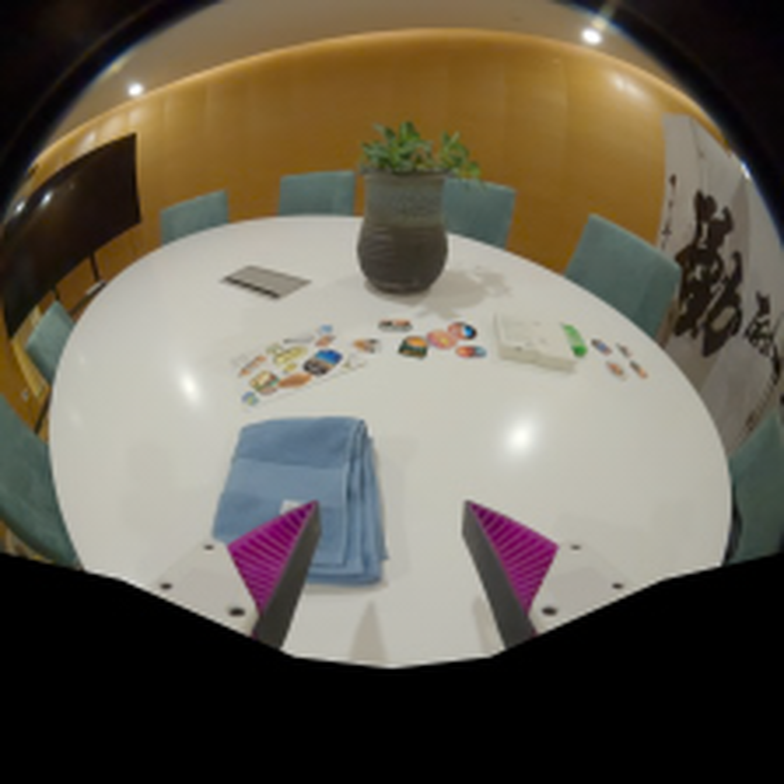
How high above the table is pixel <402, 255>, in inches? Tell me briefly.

It's 4.2 inches up.

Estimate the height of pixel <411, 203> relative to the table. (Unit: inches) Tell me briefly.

Its height is 8.5 inches.

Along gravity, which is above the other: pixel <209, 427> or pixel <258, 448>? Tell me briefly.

Pixel <258, 448> is higher.

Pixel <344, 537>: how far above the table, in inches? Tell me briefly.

It's 1.0 inches up.

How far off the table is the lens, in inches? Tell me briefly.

The camera is at 12.5 inches.

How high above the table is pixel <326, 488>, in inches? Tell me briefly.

It's 1.2 inches up.

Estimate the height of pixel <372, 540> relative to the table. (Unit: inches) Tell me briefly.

It's 0.9 inches up.

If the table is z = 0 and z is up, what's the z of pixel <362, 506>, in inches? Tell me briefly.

Its height is 0.7 inches.

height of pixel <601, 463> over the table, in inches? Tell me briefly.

Its height is 0.0 inches.

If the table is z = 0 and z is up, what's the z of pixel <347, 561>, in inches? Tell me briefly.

Its height is 0.9 inches.

